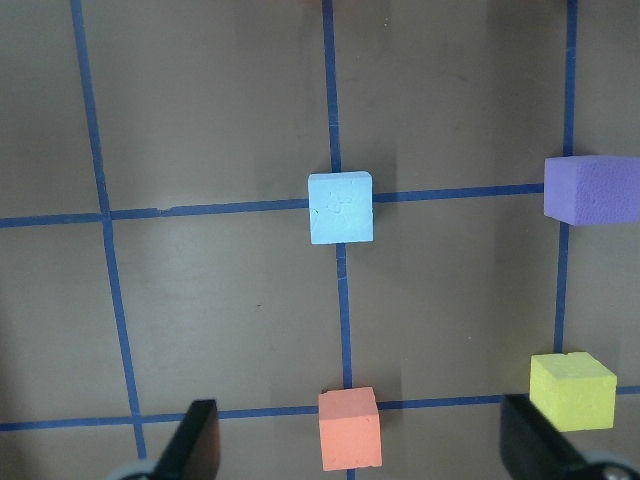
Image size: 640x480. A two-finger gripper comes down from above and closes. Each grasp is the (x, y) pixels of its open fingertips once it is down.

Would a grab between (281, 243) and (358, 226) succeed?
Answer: No

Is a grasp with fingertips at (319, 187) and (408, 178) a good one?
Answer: No

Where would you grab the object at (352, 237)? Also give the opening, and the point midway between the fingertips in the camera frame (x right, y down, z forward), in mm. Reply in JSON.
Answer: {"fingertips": [[300, 209], [379, 204]], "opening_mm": 79, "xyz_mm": [18, -33, 458]}

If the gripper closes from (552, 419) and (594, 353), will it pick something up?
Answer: Yes

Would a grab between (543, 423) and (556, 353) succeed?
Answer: Yes

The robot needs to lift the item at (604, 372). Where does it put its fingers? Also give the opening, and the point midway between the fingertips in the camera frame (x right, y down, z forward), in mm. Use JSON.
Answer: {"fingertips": [[552, 422], [587, 350]], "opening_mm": 87, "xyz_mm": [264, 157, 493]}

